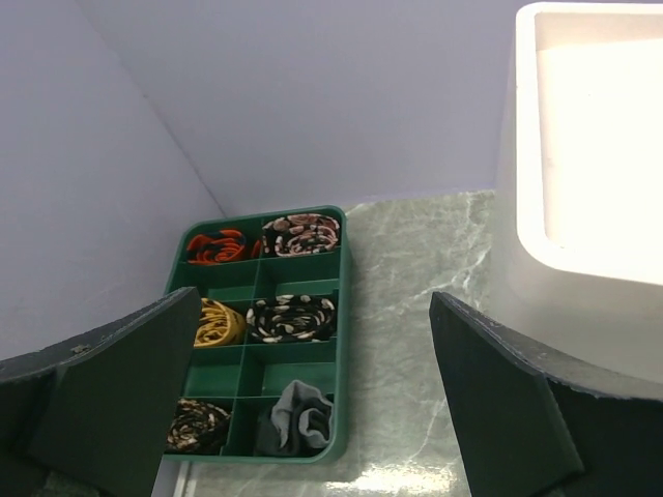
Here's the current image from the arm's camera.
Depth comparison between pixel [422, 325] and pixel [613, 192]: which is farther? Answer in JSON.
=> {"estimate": "pixel [422, 325]"}
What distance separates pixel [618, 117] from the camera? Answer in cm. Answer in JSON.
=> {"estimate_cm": 29.7}
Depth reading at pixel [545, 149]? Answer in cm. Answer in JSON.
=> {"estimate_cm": 29.5}
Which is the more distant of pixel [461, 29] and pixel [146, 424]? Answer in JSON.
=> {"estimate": "pixel [461, 29]"}
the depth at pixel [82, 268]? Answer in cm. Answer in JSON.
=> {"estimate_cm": 40.6}
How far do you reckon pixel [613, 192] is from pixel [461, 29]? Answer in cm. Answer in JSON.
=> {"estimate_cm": 25.3}
